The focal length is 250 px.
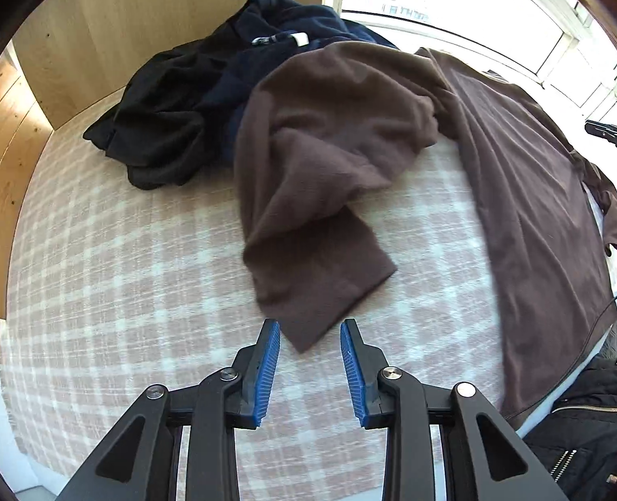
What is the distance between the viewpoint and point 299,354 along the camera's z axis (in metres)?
0.186

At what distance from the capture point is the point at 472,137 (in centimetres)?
25.7

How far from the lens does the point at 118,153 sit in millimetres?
168

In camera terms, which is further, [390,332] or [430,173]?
[430,173]

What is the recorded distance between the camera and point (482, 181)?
0.814 ft

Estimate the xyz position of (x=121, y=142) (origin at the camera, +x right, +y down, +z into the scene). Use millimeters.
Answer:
(-172, -101, 164)

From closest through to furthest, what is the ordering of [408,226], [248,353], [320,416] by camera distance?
[248,353] → [320,416] → [408,226]

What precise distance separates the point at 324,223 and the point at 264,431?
0.185m

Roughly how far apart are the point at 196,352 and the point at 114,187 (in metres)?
0.226

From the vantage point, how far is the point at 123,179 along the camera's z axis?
9.25 inches

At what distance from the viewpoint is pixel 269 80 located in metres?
0.179

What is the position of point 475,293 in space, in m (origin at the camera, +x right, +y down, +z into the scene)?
(0.178, 0.044, 0.220)

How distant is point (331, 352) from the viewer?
7.43 inches

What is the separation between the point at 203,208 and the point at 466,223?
0.285 metres

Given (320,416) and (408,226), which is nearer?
(320,416)

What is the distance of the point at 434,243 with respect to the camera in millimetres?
235

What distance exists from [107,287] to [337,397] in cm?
25.0

